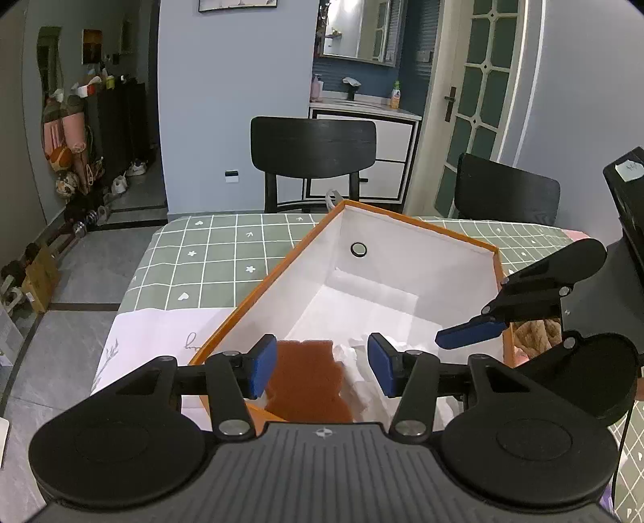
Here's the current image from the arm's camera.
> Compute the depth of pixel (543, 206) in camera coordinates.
75.1 cm, roughly.
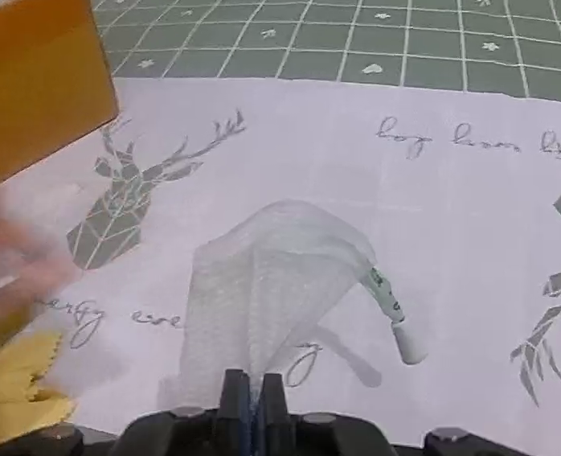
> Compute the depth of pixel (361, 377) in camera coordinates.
26.2 cm, roughly.
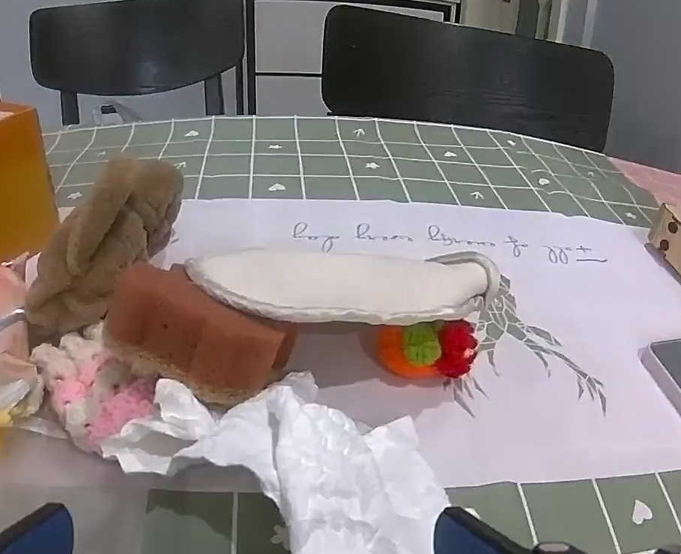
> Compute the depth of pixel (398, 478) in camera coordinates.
22.9 cm, roughly.
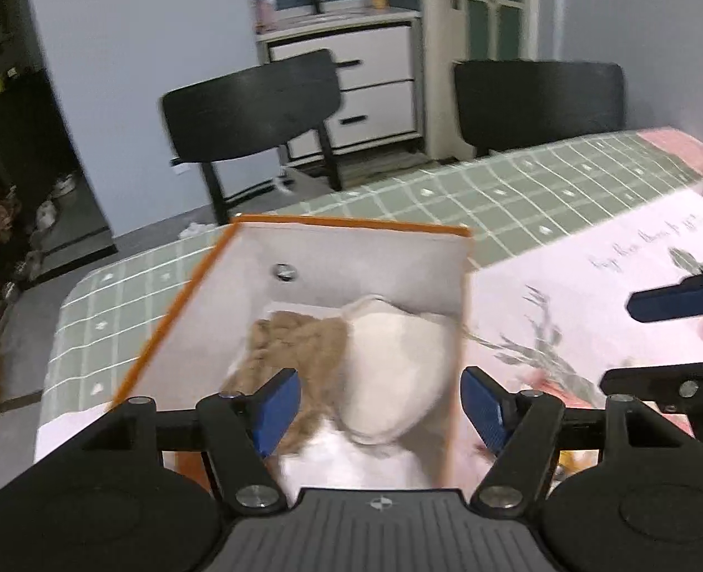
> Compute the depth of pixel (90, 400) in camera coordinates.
37.9 cm, roughly.
